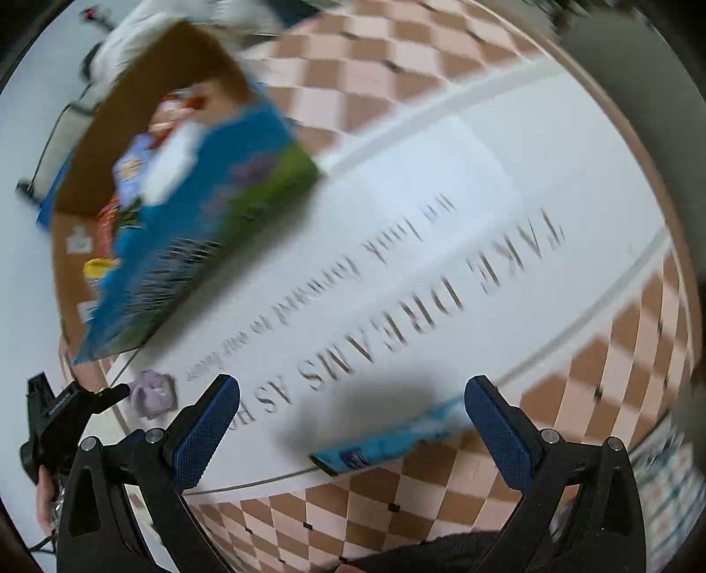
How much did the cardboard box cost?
Can't tell from the photo.

From the camera's viewpoint, is the point at (x=444, y=447) closer in than the point at (x=226, y=157)?
No.

Distance from camera to the point at (x=185, y=344) minus distance to the point at (x=319, y=385): what is it (centimeters)?
About 3.5 centimeters.

Would you say the point at (x=403, y=276) lies more than 8 centimeters from where the camera is?
Yes.

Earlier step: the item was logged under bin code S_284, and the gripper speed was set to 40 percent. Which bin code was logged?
The logged bin code was S_284.

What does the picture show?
A gripper is held over a table with a blue packet, a small crumpled purple-grey item and an open cardboard box of colourful packets on it.

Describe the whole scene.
A wide-angle view looks past two dark gripper fingers with blue pads at a table covered with a white and brown diamond-patterned cloth printed with upside-down text. An open cardboard box with a blue and green printed side holds colourful packets, while a blue packet and a small crumpled purple-grey item lie on the cloth. Part of another gripper-like device is visible at the left edge.

